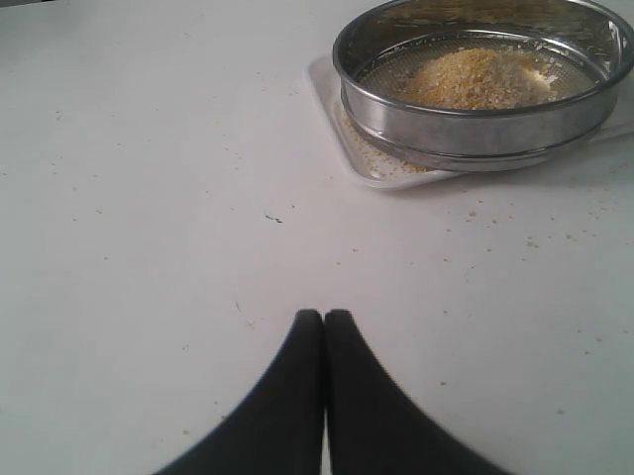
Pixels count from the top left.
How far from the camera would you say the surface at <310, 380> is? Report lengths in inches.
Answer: roughly 3.3 inches
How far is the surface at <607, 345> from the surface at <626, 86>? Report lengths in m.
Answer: roughly 0.235 metres
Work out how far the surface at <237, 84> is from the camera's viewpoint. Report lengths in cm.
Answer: roughly 46.2 centimetres
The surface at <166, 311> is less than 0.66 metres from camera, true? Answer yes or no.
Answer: yes
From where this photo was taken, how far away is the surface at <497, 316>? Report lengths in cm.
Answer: roughly 25.7 centimetres
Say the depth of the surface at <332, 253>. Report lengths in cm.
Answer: roughly 29.9 centimetres
